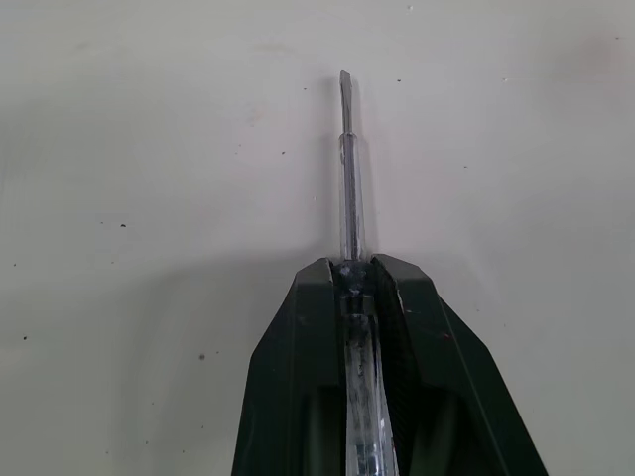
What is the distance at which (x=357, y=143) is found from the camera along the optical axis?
0.384ft

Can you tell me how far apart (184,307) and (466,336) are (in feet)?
0.224

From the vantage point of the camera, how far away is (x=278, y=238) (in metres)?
0.106

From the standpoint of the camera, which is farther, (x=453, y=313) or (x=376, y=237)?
(x=376, y=237)

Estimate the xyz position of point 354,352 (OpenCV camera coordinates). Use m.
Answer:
(0.008, 0.026, 0.090)

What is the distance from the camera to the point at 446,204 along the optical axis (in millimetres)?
111

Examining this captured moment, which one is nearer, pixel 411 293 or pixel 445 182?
pixel 411 293

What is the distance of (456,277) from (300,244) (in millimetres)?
43

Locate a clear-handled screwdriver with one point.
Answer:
(346, 159)

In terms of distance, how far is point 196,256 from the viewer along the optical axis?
0.104 m

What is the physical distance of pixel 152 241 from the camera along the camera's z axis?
0.105 metres

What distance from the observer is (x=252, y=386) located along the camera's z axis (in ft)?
0.201

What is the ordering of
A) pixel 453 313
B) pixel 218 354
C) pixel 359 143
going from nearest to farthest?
pixel 453 313 → pixel 218 354 → pixel 359 143

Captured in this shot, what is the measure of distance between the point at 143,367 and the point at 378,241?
67mm

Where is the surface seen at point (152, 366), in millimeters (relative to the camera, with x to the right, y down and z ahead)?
(-40, 31, 94)

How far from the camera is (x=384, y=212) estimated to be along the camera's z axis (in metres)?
0.109

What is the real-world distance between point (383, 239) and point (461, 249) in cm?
2.2

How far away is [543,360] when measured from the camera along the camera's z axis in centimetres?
9.6
